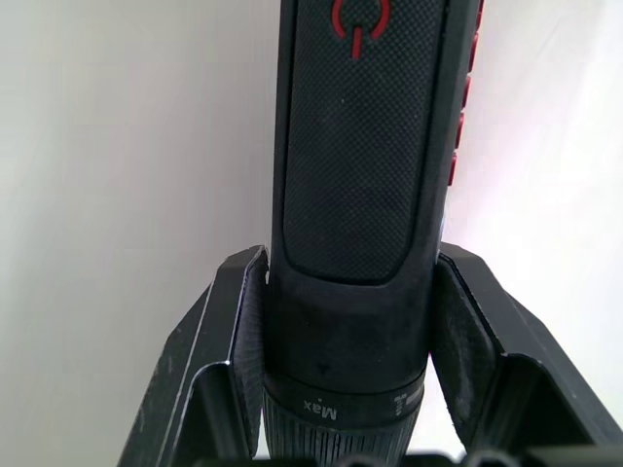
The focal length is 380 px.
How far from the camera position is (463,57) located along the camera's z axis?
2.48 inches

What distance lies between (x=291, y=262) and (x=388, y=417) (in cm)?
3.8

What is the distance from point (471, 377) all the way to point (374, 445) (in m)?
0.028

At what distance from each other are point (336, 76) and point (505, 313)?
0.049 meters

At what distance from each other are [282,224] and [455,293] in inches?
1.36

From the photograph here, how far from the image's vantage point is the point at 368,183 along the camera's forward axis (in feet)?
0.216

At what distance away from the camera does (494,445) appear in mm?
62

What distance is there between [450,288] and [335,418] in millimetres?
35

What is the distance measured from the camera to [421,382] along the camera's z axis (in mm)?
83

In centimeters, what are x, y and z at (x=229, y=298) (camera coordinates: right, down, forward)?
(-1.5, 1.2, 7.0)

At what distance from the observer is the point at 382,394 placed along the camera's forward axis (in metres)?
0.076

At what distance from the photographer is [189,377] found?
0.057 m

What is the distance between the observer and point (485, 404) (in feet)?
0.203

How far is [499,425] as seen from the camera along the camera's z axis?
6.2cm

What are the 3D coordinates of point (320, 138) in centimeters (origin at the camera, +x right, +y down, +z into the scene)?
(0.2, -1.6, 6.6)

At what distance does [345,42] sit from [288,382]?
6.6 cm

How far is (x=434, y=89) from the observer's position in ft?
0.207

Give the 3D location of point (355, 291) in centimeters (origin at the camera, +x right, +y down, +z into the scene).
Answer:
(0.8, 1.1, 7.1)
